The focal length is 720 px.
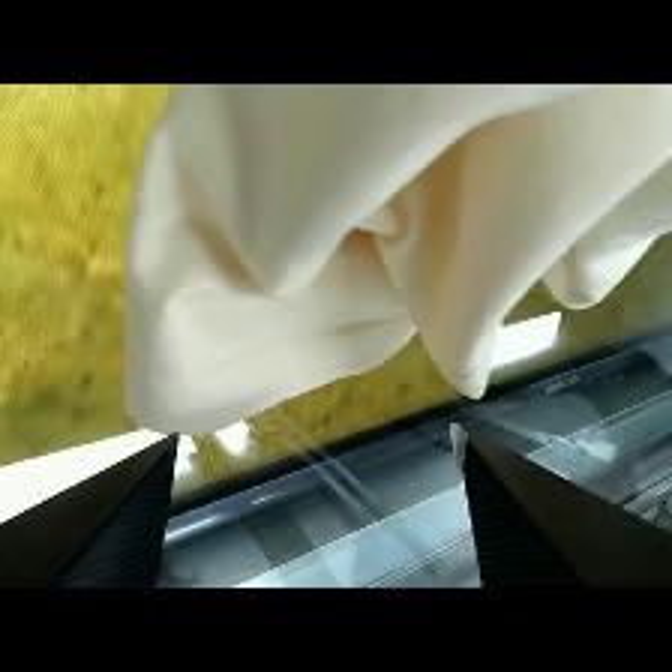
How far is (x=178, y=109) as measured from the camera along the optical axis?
172 millimetres

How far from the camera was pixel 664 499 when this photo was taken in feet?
1.56

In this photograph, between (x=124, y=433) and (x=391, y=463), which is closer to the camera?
(x=124, y=433)

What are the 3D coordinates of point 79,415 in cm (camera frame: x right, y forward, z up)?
(-6.5, 20.0, -1.9)

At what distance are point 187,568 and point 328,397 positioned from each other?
79mm

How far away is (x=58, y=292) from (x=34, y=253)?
0.038 feet

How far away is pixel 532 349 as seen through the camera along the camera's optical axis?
0.35 metres

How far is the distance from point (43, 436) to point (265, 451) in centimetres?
8.4

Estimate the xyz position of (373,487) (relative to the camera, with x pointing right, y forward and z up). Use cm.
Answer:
(2.5, 30.1, -5.9)

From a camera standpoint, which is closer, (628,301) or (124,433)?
(124,433)

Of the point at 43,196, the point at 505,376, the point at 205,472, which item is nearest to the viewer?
the point at 43,196

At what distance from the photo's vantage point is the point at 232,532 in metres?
0.26

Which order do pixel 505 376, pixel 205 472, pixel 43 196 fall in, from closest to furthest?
pixel 43 196
pixel 205 472
pixel 505 376

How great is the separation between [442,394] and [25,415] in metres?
0.18

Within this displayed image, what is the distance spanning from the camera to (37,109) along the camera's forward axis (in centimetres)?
15.8

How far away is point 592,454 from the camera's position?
401 millimetres

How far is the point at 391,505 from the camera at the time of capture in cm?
31.0

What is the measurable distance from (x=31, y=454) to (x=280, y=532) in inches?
4.37

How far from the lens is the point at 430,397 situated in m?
0.31

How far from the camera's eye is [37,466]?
19.9 cm

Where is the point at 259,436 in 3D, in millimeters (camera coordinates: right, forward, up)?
(-19, 251, -31)

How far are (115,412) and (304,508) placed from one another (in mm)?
102
